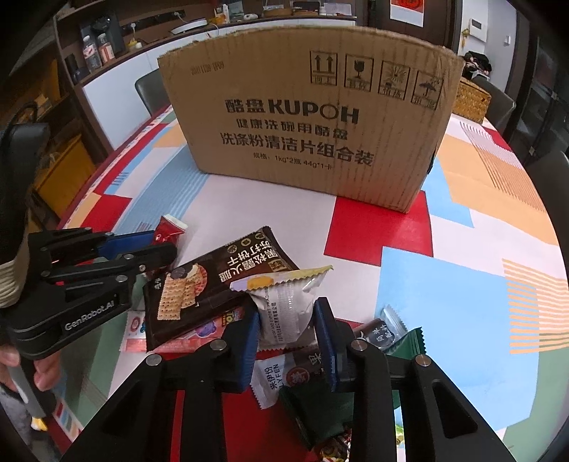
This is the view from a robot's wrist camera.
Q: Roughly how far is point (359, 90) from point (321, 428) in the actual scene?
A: approximately 20.6 cm
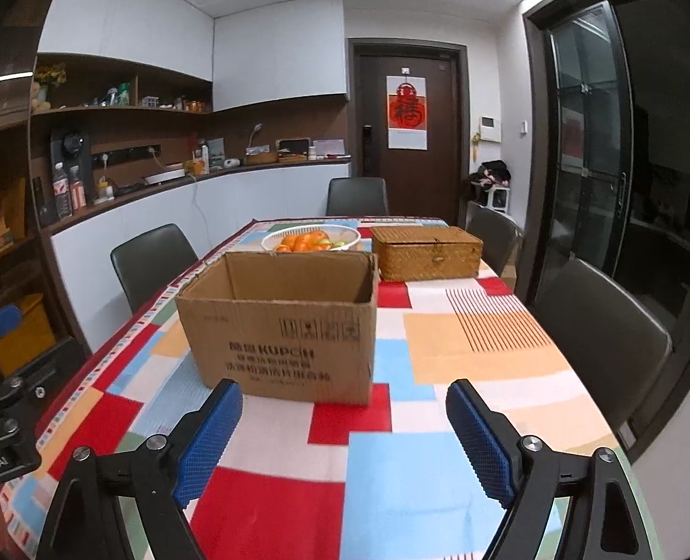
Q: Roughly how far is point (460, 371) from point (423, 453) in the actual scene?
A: approximately 15.4 cm
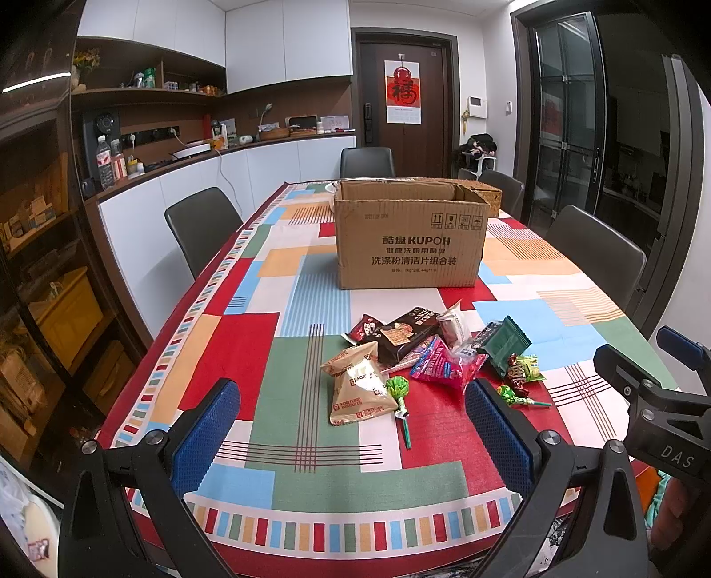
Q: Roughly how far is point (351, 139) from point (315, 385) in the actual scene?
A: approximately 209.3 cm
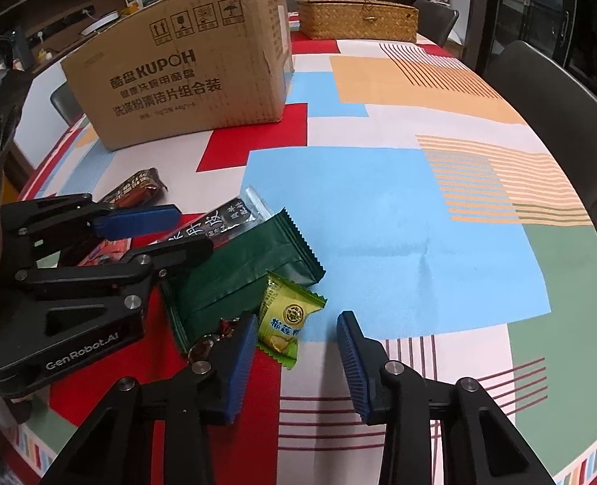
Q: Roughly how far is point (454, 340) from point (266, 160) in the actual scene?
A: approximately 18.7 cm
